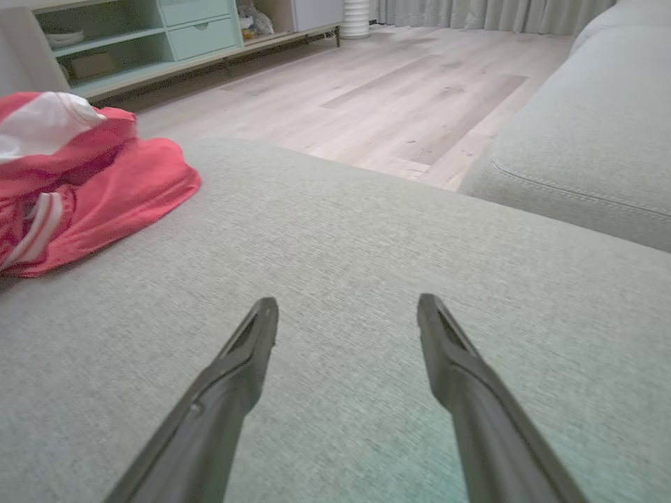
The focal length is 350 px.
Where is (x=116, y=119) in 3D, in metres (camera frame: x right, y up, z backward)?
(-0.170, 0.102, -0.275)

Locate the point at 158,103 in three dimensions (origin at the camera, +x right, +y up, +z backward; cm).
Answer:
(-97.5, 81.5, -196.6)

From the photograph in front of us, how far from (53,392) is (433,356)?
19.0 centimetres

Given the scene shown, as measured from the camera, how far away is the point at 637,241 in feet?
1.10

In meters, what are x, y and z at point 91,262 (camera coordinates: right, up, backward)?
(-0.175, -0.008, -0.248)

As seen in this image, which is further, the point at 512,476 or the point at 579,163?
the point at 579,163

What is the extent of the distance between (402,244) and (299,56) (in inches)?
109.85

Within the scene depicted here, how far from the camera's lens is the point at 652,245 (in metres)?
0.33

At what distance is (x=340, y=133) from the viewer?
1436 millimetres

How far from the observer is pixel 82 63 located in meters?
1.75

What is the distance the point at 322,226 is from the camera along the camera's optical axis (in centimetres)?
26.0

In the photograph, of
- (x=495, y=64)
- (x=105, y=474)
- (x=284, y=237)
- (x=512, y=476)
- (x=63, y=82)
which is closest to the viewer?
(x=512, y=476)

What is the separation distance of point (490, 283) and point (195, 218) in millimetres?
224

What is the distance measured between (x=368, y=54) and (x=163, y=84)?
1.38 m

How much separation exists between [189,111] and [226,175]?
66.68 inches

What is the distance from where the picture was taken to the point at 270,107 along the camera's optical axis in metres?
1.75

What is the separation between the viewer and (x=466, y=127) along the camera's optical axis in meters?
1.40

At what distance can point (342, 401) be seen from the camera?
14.5 cm

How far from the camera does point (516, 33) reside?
290.0 cm

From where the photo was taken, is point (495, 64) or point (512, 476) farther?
point (495, 64)

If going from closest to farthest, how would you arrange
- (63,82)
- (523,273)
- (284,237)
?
1. (523,273)
2. (284,237)
3. (63,82)

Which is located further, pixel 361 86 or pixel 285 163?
pixel 361 86

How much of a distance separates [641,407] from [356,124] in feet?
4.93
